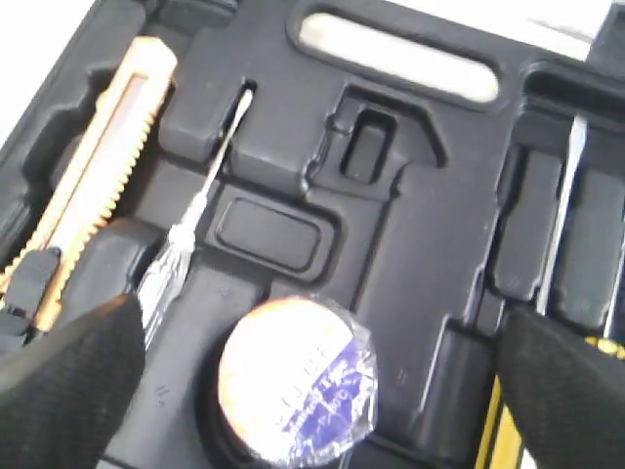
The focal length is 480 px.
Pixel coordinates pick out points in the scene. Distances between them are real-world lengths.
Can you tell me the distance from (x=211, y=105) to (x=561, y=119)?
14.9 centimetres

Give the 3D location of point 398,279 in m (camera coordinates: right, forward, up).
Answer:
(0.033, 0.183, -0.024)

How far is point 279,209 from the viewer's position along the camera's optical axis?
0.19 meters

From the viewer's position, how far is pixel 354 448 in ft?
0.55

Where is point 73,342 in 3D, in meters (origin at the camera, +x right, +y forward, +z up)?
(-0.044, 0.089, -0.023)

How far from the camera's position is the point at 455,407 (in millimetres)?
171

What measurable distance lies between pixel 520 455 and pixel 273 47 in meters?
0.18

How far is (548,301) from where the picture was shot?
18.7 centimetres

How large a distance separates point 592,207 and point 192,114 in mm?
167

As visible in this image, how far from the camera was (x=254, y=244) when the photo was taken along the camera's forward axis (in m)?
0.19

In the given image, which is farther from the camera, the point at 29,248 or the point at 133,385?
the point at 29,248

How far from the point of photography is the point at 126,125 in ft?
0.65

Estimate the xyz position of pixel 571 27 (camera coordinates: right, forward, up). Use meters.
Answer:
(0.121, 0.225, 0.087)

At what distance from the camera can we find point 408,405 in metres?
0.17

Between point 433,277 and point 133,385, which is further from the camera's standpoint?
point 433,277

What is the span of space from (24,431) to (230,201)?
0.418ft

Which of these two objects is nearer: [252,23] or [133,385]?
[133,385]

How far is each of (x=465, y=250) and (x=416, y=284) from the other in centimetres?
2.4

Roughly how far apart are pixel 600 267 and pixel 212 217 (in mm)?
153

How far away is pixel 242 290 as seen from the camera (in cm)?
18.0

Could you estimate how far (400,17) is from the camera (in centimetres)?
21.6
